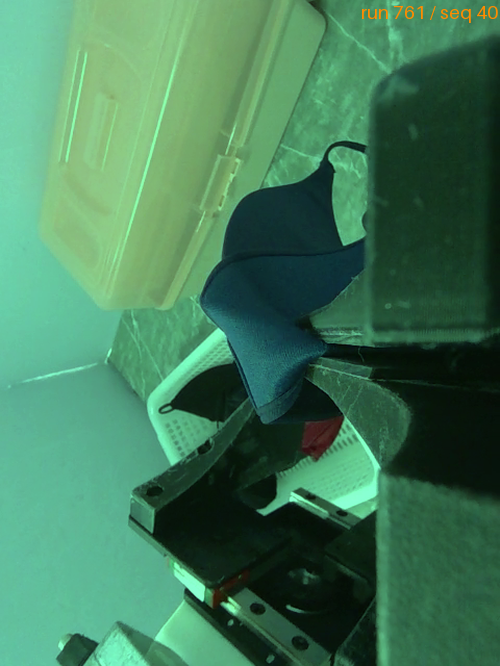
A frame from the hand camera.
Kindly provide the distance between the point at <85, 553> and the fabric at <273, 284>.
The fabric at <273, 284> lies at a distance from the point at <85, 553> of about 69.3 cm.
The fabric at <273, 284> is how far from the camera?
The fabric at <273, 284> appears at a camera distance of 14.8 cm.
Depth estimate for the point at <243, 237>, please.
The distance between the lens and the point at <243, 237> is 17.5 cm.
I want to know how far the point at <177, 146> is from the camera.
The range from the camera to the point at <177, 146> is 47.4 cm.
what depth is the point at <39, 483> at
Relative to the camera, the point at <39, 483> sits at a depth of 74.3 cm.
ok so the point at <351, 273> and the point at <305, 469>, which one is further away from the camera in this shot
Ranking the point at <351, 273> and the point at <305, 469> by depth, the farther comes out as the point at <305, 469>.
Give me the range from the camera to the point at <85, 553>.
The range from the camera to the point at <85, 553> is 68.8 cm.
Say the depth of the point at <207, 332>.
In camera coordinates, the point at <207, 332> has a depth of 76.4 cm.
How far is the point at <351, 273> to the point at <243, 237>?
The distance separating the point at <351, 273> and the point at <243, 237> is roughly 4.4 cm.
